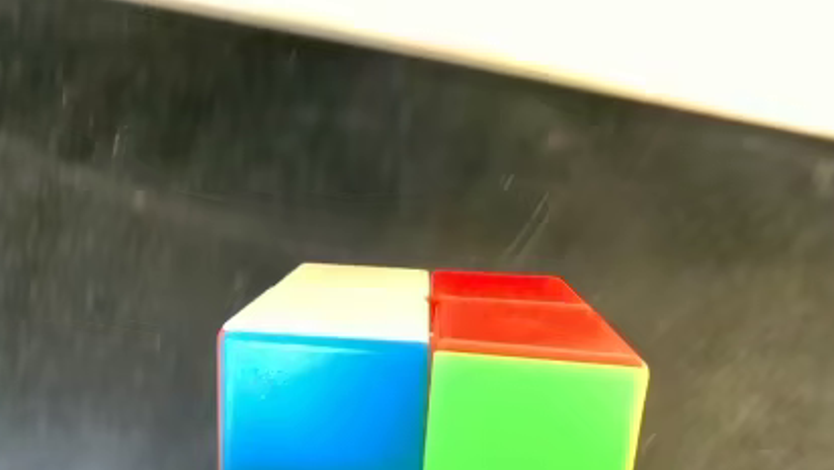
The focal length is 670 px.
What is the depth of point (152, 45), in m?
0.222
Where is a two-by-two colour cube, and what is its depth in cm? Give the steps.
Pixel: (434, 394)
Opposite edges: (221, 461), (632, 461)
Apparent size = 632 - 221 = 411 px
Real size ≈ 4.8 cm
Depth = focal length * real size / apparent size = 670 * 4.8 / 411 = 7.8 cm
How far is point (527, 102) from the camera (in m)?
0.252
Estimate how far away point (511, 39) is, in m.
0.159
